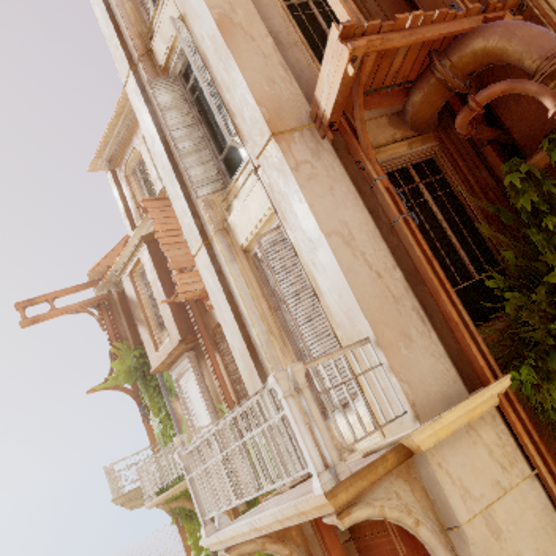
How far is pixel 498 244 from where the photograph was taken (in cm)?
667

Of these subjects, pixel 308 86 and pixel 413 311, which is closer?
pixel 413 311

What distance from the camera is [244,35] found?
273 inches

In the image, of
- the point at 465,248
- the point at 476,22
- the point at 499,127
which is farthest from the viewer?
the point at 499,127

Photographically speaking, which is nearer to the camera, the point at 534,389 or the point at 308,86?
the point at 534,389

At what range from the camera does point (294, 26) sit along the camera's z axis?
7462mm

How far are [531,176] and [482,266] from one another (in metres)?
1.44

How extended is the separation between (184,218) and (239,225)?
1.39 m

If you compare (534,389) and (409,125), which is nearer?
(534,389)

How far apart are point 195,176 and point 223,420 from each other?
13.6ft

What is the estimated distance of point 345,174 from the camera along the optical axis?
630 centimetres

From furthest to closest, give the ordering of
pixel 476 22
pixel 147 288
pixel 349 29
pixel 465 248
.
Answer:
1. pixel 147 288
2. pixel 465 248
3. pixel 476 22
4. pixel 349 29

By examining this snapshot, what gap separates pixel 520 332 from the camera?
19.1 ft

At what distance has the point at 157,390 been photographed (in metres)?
20.5

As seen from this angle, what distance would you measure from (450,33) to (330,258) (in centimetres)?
310

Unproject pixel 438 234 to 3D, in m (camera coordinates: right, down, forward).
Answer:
(2.25, -0.61, 6.78)

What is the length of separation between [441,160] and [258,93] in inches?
112

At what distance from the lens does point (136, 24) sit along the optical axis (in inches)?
381

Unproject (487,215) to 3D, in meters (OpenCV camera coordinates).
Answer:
(2.97, -0.88, 6.74)

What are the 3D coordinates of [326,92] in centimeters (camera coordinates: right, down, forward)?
(58, -224, 583)

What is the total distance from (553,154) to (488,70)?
1.61 metres

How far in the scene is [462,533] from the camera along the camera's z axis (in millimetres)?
4923

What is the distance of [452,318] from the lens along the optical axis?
5.57 meters
